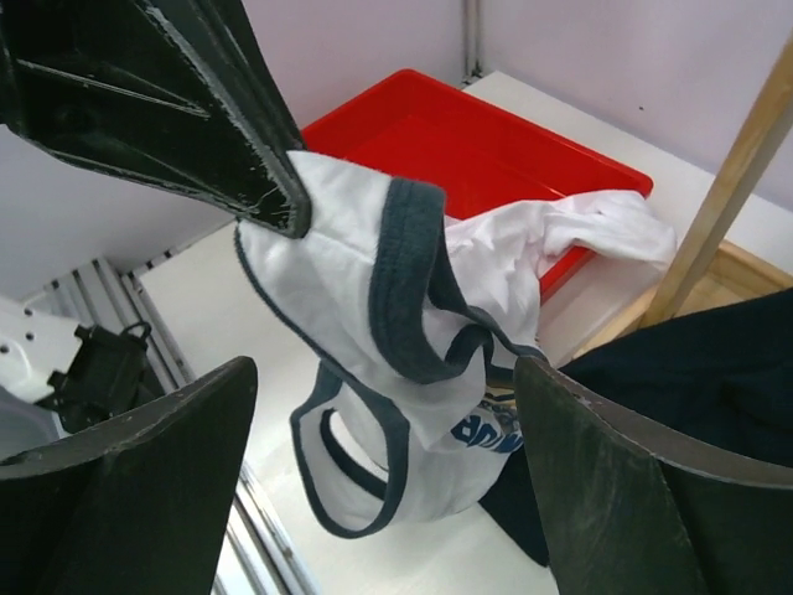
**Question:** How far off is the white cloth at (414, 303) from the hand's fingertips?
[A] 4.4 cm
[B] 2.5 cm
[C] 7.7 cm
**Answer:** B

**Question:** Please say whether the wooden post lies to the right of the robot's hand.
[A] No
[B] Yes
**Answer:** B

**Question:** In 3D, how far are the fingertips from the dark navy cloth at (709, 374)?
[A] 34.1 cm
[B] 56.9 cm
**Answer:** A

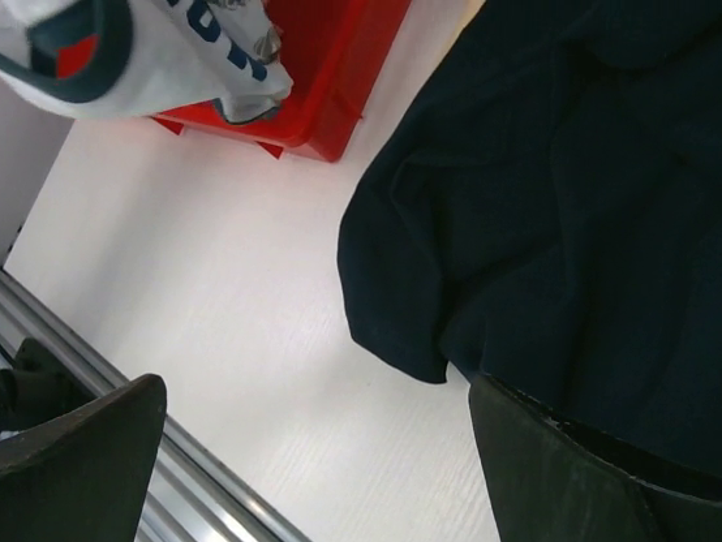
**Question:** How far off is the white cloth at (192, 44) from the hand's fingertips?
[A] 3.5 cm
[B] 19.5 cm
[C] 11.0 cm
[D] 6.2 cm
**Answer:** B

**Question:** Please say whether the dark navy cloth at (545, 224) lies to the right of the robot's hand.
[A] Yes
[B] No
**Answer:** A

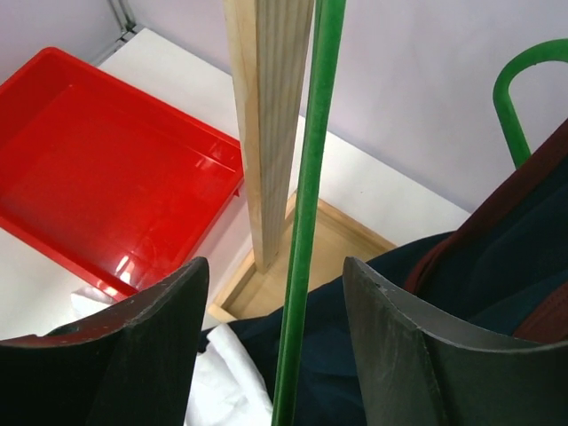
**Question:** How far off is the wooden post from the hand's fingertips?
[A] 13.7 cm
[B] 9.5 cm
**Answer:** B

